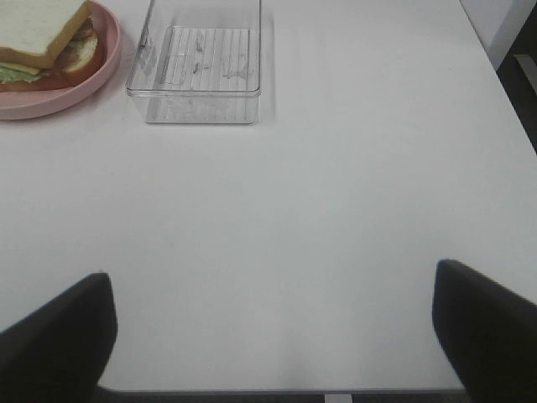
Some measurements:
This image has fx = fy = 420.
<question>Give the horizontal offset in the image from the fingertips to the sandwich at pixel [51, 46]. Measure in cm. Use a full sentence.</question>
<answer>The sideways correction needed to align the end effector with the sandwich at pixel [51, 46] is 22.4 cm left.</answer>
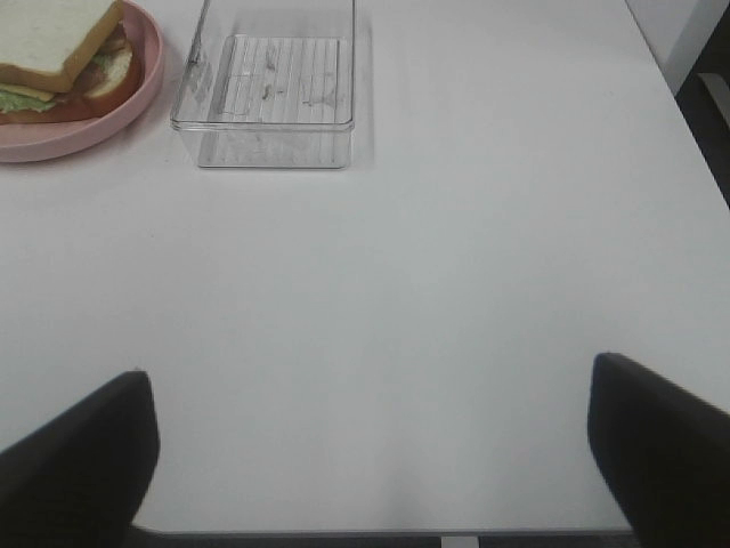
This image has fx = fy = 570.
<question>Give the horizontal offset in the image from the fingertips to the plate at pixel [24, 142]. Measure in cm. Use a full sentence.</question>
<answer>The sideways correction needed to align the end effector with the plate at pixel [24, 142] is 26.0 cm left.</answer>
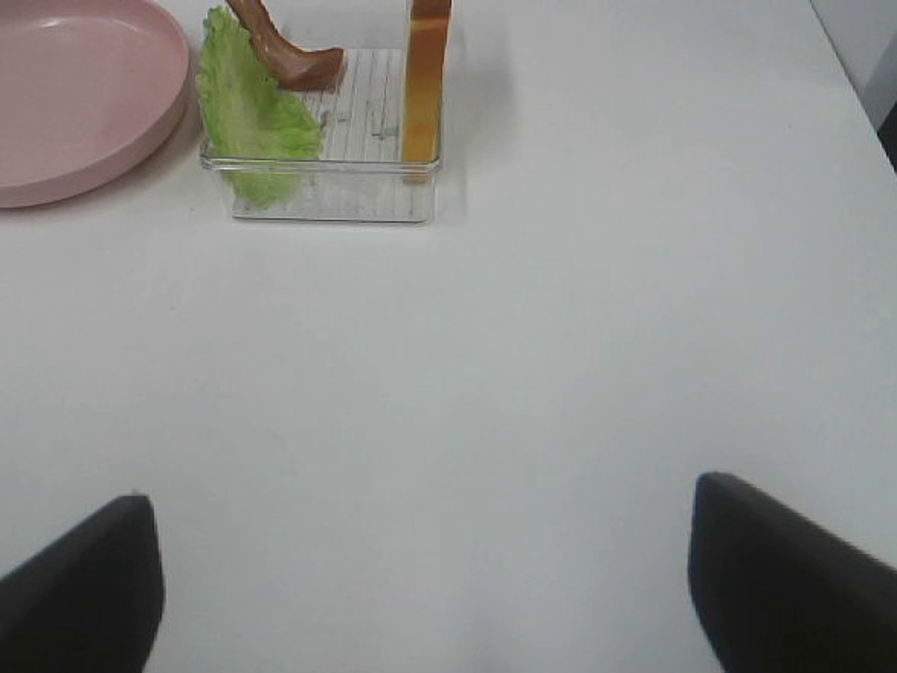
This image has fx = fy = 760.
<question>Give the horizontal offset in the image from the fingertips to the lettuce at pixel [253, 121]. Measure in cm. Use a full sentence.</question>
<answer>The sideways correction needed to align the end effector with the lettuce at pixel [253, 121] is 9.1 cm left.</answer>
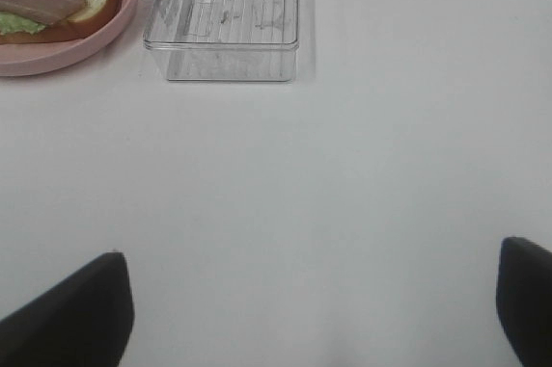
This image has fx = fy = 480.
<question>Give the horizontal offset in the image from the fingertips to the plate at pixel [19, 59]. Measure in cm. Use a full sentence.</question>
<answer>The sideways correction needed to align the end effector with the plate at pixel [19, 59] is 26.1 cm left.</answer>
